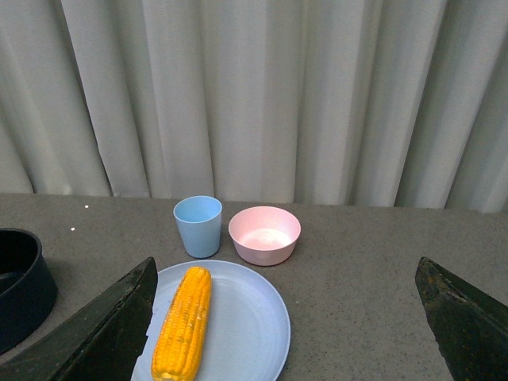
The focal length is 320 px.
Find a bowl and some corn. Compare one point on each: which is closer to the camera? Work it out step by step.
Bowl: at (263, 232), depth ≈ 58.0 cm
Corn: at (178, 348), depth ≈ 33.3 cm
Depths: 33.3 < 58.0
Answer: corn
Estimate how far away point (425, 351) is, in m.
0.38
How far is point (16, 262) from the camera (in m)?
0.48
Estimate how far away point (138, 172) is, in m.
0.67
